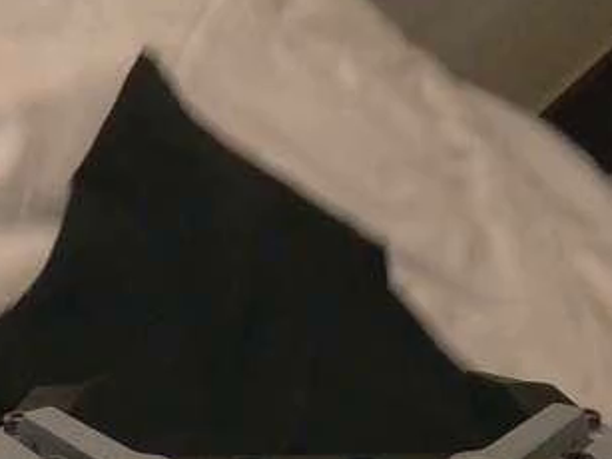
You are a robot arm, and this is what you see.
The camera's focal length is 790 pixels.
[request] Which has more distance from the camera: the point at (453, 32) or the point at (288, 170)?
[reply] the point at (453, 32)
[request] So how far is the point at (108, 188) from the point at (96, 272)? [inches]
[reply] 2.0 inches
[request] Tell me which of the point at (96, 272) and the point at (395, 74) sits nearer to the lens.
[reply] the point at (96, 272)
[request] Hey, which is nearer the camera, the point at (96, 332) or the point at (437, 254)?
[reply] the point at (96, 332)
[request] How much is the distance from the point at (395, 74) to the point at (453, 32)? [inches]
[reply] 105.7 inches
[request] Can you tell how far the point at (108, 188) is from the camera? [inches]
[reply] 12.6 inches
[request] Checking: how far is the point at (96, 332) from the point at (437, 254)? [inches]
[reply] 16.6 inches
